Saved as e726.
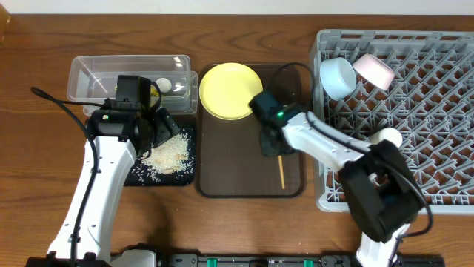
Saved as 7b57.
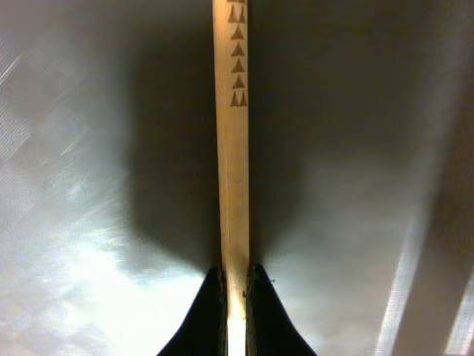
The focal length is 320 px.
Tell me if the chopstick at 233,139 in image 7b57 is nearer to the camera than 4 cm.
No.

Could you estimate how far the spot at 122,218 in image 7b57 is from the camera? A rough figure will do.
9 cm.

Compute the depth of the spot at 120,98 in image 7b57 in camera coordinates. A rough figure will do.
8 cm.

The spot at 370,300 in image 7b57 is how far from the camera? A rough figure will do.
11 cm.

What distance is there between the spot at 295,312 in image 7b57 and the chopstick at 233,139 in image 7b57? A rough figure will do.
6 cm.

